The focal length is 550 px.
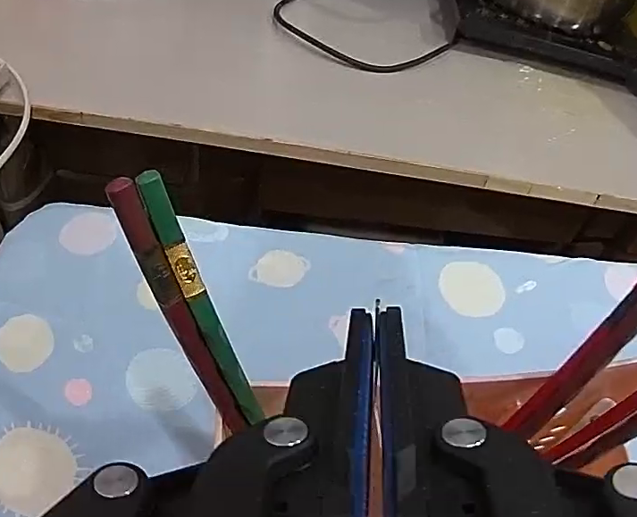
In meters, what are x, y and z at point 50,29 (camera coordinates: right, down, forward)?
(-0.296, -0.233, 0.503)

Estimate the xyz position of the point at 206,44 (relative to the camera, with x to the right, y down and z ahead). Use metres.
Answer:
(-0.117, -0.213, 0.518)

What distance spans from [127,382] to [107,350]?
28 mm

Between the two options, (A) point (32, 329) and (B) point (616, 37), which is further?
(B) point (616, 37)

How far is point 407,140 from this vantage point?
466 millimetres

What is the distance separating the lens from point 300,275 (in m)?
0.408

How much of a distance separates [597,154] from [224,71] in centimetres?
38.3

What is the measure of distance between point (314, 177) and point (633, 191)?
320 millimetres

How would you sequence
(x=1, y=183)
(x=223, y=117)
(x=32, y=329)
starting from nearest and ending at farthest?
(x=32, y=329) < (x=223, y=117) < (x=1, y=183)

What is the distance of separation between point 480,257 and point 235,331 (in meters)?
0.206

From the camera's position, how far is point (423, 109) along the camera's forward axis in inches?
19.68

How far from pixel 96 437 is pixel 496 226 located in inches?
20.12

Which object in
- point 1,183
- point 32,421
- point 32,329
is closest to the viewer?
point 32,421

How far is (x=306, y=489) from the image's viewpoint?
0.076 m

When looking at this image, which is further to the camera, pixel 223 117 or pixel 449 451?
pixel 223 117

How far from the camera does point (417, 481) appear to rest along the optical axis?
7.6 centimetres

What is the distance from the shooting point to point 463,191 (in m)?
0.581

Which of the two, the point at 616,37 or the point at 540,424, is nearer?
the point at 540,424

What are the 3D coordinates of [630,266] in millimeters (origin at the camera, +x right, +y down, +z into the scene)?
(285, 15, 449)

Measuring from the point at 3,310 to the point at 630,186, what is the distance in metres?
0.565

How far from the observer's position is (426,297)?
1.334 ft

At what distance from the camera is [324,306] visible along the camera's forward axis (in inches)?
15.49

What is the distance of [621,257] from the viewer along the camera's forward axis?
705 millimetres
